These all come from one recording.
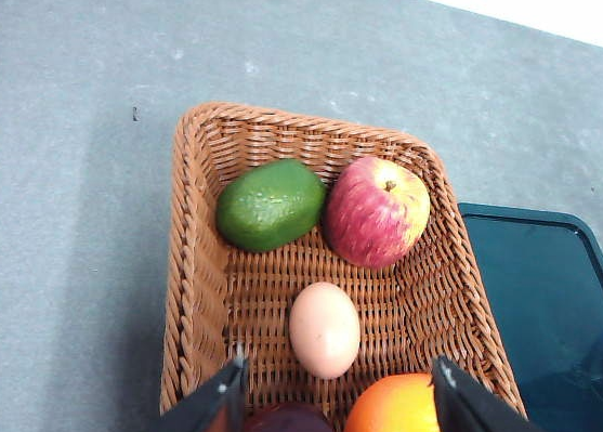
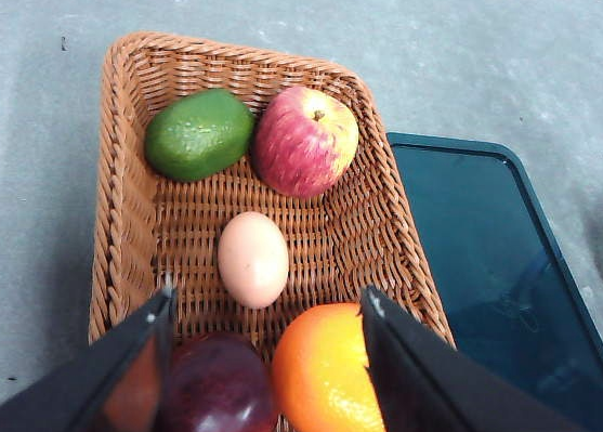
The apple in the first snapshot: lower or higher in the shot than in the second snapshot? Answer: Lower
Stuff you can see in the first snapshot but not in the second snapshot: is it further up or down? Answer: Up
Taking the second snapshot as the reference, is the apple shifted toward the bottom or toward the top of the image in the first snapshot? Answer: Toward the bottom
